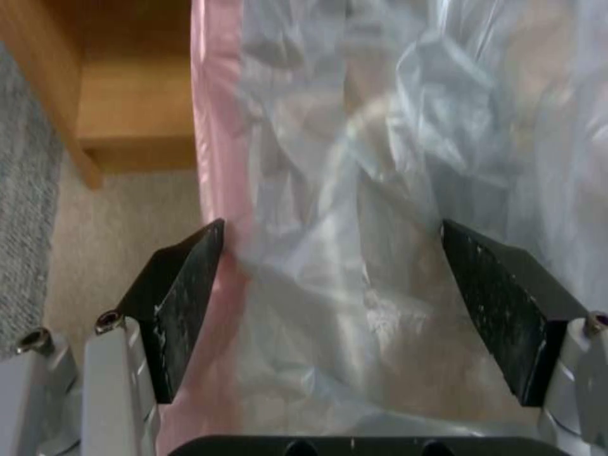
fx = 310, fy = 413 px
The distance between the lens and the spot at (84, 52) is 33.0 cm.
Of the spot at (20, 289) and the spot at (37, 46), the one nearer the lens is the spot at (37, 46).
The additional distance from the camera to the spot at (169, 121), beyond the spot at (35, 45), is 8.6 cm.
